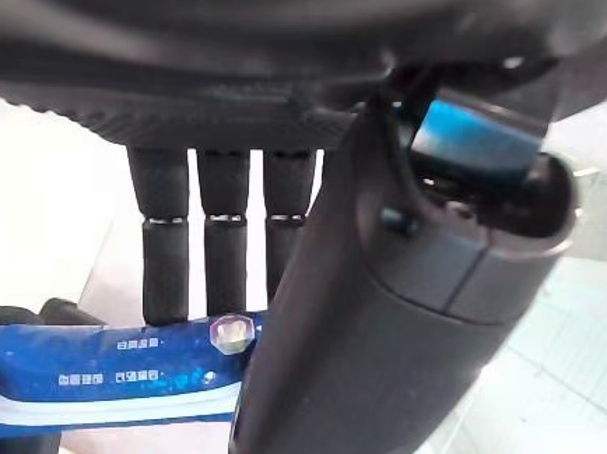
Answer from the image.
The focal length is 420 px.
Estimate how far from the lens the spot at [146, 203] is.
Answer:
About 0.117 m
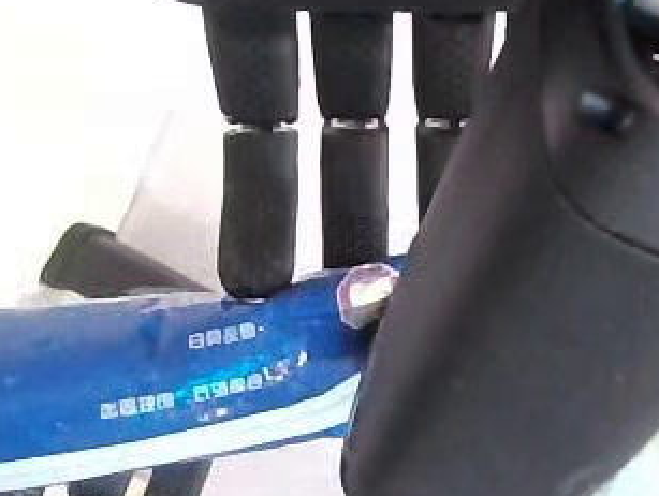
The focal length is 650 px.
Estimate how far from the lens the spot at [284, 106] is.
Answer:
About 0.126 m
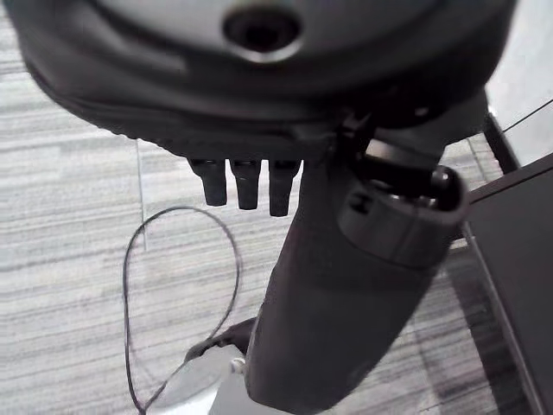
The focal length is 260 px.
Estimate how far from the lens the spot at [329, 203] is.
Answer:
About 0.074 m
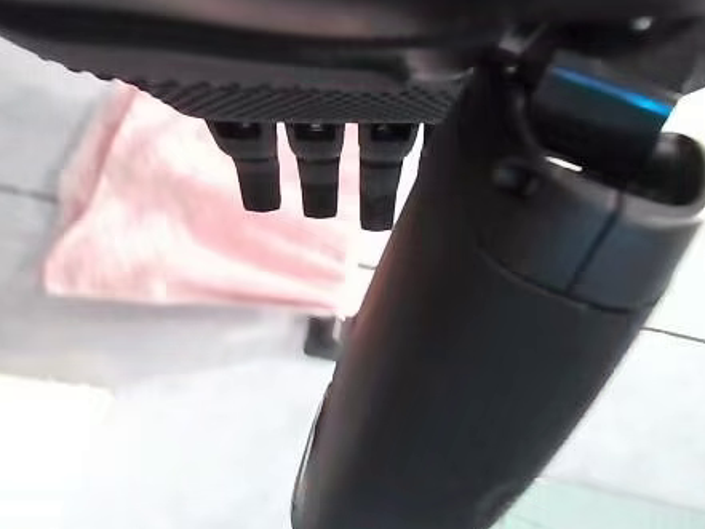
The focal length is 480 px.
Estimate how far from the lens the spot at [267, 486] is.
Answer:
About 0.513 m
